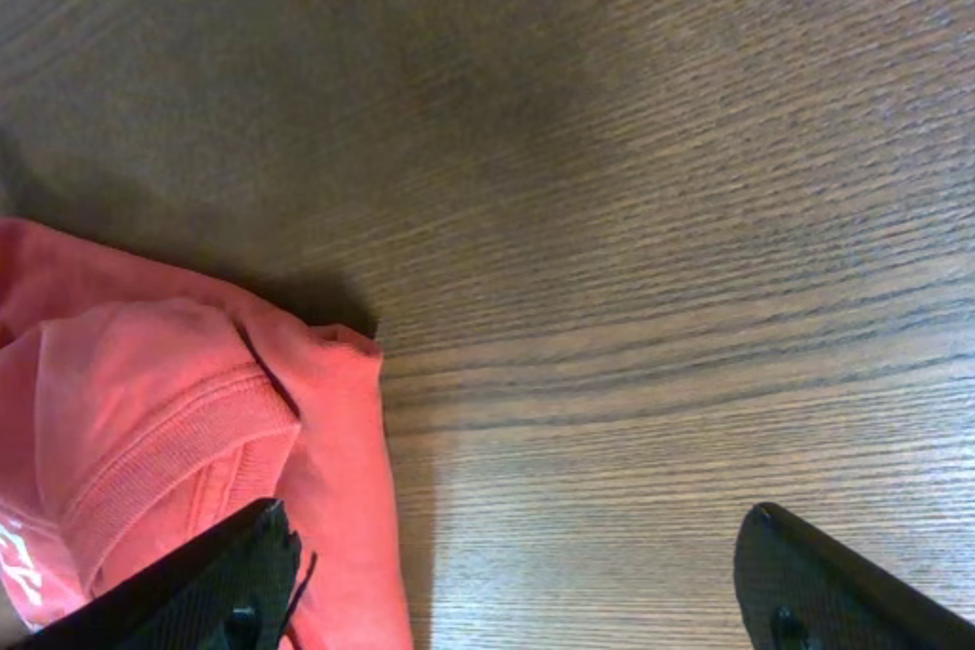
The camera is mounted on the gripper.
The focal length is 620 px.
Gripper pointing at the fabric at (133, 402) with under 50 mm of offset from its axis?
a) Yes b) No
b

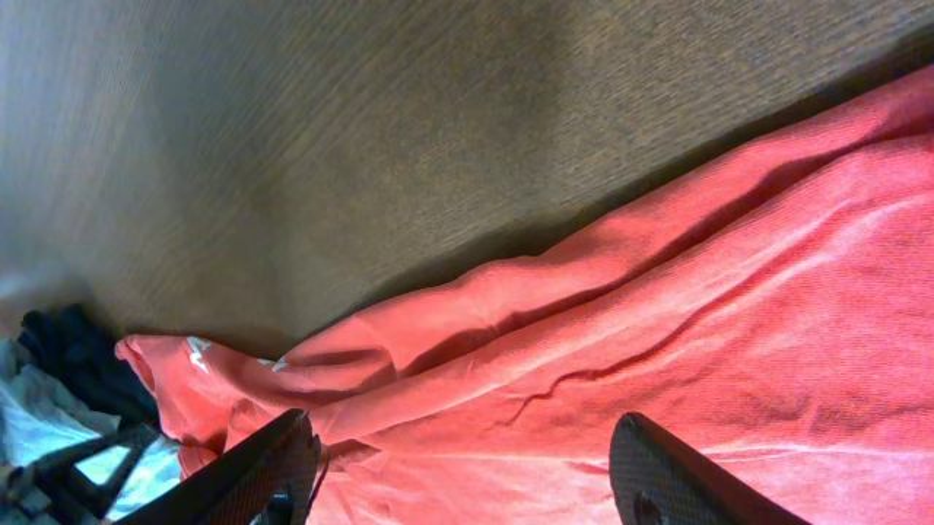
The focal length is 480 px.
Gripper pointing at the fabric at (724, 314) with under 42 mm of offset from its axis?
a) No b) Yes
a

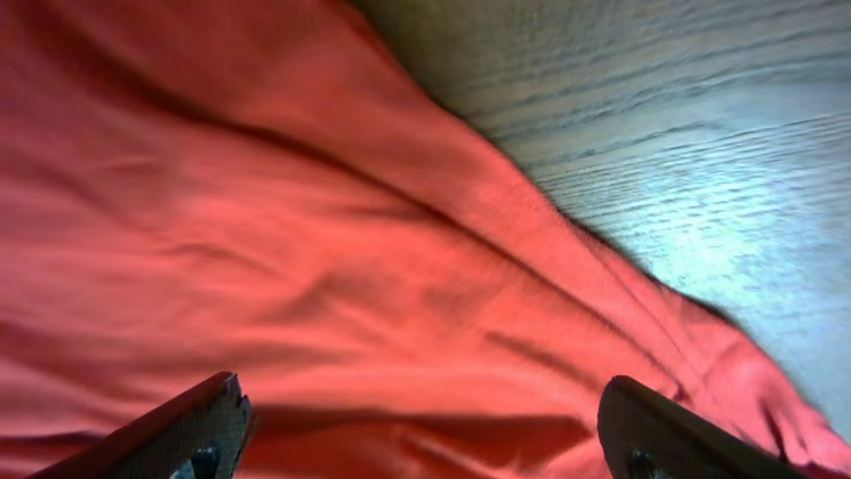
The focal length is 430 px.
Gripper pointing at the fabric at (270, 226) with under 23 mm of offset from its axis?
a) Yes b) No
b

